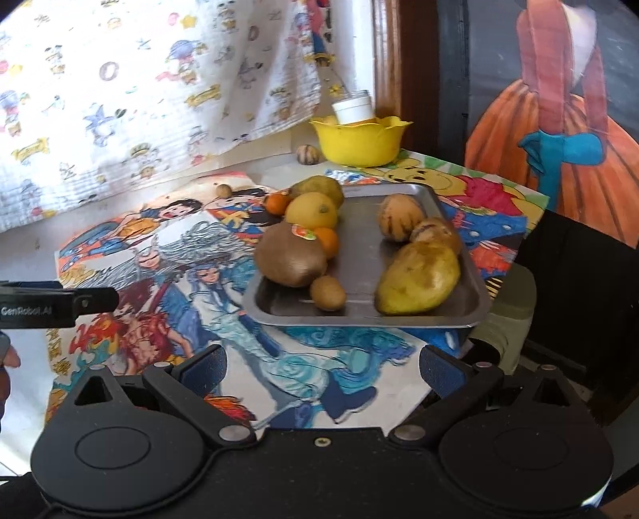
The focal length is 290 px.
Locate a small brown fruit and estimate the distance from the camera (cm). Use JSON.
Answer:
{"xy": [223, 189], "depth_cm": 47.2}

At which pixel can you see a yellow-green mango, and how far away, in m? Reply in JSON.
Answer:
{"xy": [419, 279], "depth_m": 0.204}

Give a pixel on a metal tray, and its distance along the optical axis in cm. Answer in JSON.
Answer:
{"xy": [359, 255], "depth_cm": 30.8}

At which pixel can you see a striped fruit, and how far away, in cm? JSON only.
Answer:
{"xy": [307, 153], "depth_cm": 61.9}

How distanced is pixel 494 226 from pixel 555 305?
67.4cm

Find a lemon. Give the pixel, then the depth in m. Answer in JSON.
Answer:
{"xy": [311, 211], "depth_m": 0.305}

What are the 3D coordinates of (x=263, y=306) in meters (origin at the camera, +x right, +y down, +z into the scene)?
(-0.049, 0.026, 0.245)

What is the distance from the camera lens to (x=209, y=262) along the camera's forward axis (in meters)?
0.307

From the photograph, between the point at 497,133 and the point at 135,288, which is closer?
the point at 135,288

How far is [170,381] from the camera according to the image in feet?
0.248

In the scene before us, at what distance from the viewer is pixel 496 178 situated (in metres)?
0.523

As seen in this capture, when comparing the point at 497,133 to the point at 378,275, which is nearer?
the point at 378,275

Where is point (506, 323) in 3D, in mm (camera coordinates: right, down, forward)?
(446, 117, 618)

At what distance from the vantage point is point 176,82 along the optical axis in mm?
360

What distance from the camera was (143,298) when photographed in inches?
9.49

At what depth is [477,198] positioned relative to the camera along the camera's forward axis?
0.458 metres

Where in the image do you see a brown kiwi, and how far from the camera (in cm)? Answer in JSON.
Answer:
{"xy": [289, 257], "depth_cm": 24.5}

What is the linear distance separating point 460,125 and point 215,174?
0.688 metres

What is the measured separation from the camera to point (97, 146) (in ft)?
1.064

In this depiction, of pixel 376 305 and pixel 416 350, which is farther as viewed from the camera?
pixel 376 305

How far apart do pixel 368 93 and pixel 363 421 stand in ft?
1.952

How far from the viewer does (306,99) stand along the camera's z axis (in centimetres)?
57.8

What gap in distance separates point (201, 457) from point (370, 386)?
0.471 ft
